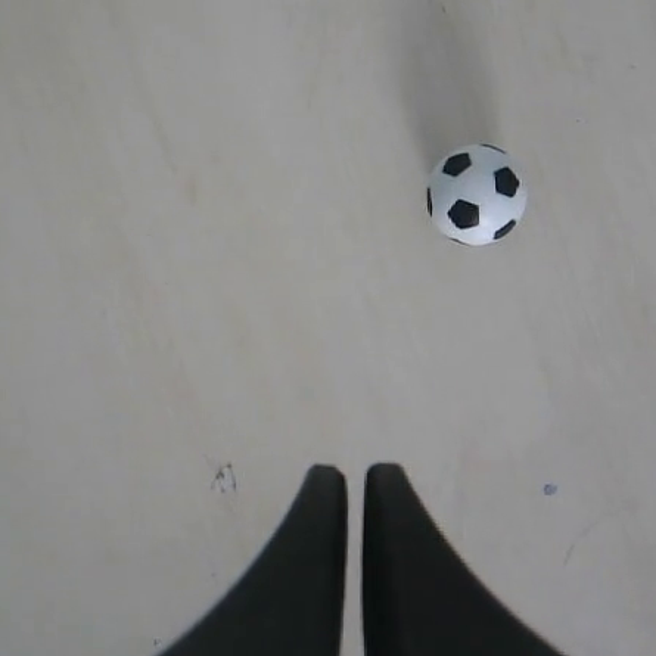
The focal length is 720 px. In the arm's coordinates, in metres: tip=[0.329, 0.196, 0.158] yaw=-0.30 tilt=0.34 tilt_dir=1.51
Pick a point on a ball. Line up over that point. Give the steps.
Ball: pixel (476, 195)
Going straight down, the gripper lands at: (386, 395)
Error right in the picture ≈ 0.030 m
Error up in the picture ≈ 0.073 m
Picture right, in the arm's axes = (cos(yaw), sin(yaw)) = (cos(-0.30), sin(-0.30)) = (0.955, -0.296)
Picture up, in the arm's axes = (-sin(yaw), cos(yaw)) = (0.296, 0.955)
Move = error right × picture right + error up × picture up = 0.030 × (0.955, -0.296) + 0.073 × (0.296, 0.955) = (0.050, 0.061) m
Goal = tip + move = (0.329, 0.196) + (0.050, 0.061) = (0.379, 0.257) m
Distance to move = √(0.050² + 0.061²) = 0.079 m
Lined up before the move (within 0.02 m)? 0.079 ≥ 0.02, so no
